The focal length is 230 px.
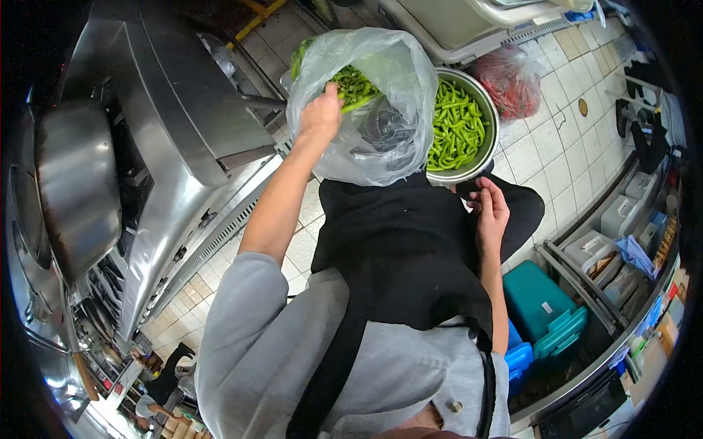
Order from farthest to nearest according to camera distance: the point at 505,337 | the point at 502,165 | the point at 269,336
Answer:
1. the point at 502,165
2. the point at 505,337
3. the point at 269,336

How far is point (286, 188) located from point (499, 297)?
44.7cm

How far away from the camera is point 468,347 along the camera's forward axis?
0.700ft

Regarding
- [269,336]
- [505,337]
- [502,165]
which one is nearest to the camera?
[269,336]

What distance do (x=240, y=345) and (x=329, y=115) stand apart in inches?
15.31

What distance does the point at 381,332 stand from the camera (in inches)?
7.89

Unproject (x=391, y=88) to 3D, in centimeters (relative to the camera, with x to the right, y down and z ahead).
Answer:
(7.5, -25.4, 38.3)

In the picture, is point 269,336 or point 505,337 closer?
point 269,336

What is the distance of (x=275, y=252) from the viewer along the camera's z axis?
336mm

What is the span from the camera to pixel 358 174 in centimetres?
38.3

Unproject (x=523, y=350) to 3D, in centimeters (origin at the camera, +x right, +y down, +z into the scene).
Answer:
(69.6, 54.3, 60.2)

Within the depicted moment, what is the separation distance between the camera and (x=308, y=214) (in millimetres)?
1111

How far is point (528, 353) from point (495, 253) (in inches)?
27.88

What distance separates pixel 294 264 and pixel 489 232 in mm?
1062

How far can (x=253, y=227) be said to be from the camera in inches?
12.94

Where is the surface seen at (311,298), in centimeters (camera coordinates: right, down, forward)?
(-5.0, 9.4, 25.1)

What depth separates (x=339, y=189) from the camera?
467 millimetres

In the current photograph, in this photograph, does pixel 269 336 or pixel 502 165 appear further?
pixel 502 165

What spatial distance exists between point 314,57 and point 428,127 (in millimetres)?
254

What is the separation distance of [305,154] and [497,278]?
0.427 m

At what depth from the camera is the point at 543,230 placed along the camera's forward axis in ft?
3.316

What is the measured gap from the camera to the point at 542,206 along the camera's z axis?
1.473 feet
